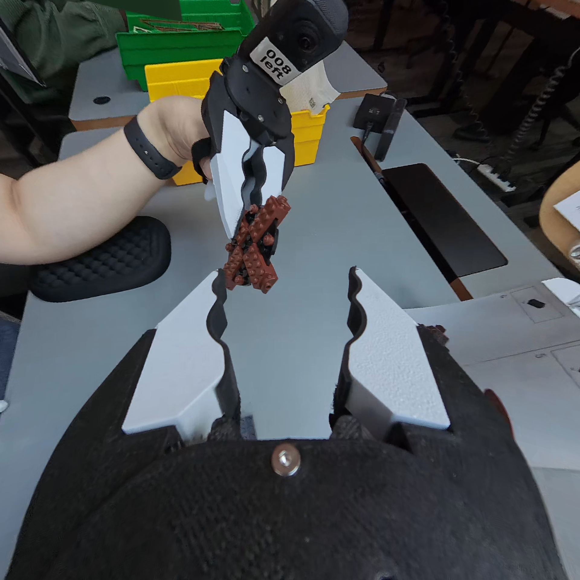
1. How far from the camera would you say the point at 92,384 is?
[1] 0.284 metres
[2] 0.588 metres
1
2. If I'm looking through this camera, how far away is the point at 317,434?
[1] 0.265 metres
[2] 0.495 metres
1
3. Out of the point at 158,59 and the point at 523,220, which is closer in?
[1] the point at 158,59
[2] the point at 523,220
1
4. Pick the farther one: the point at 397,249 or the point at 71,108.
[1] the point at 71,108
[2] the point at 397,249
1
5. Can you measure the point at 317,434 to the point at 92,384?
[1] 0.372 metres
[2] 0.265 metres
2
